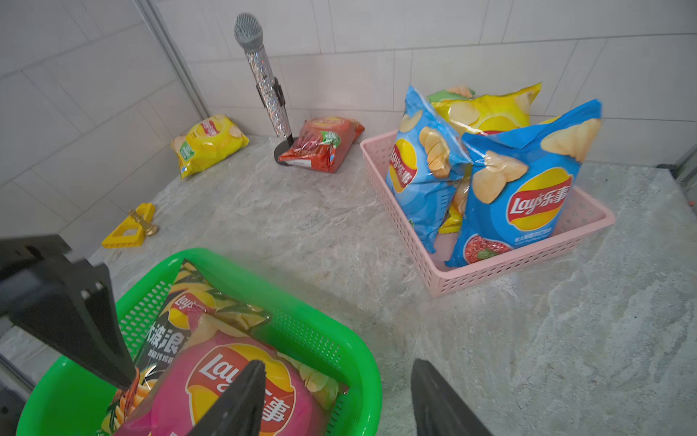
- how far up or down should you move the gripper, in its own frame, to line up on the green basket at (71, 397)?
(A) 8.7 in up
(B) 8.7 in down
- B
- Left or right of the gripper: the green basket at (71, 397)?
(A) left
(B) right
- A
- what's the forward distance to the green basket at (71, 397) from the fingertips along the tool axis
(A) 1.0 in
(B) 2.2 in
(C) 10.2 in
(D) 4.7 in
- D
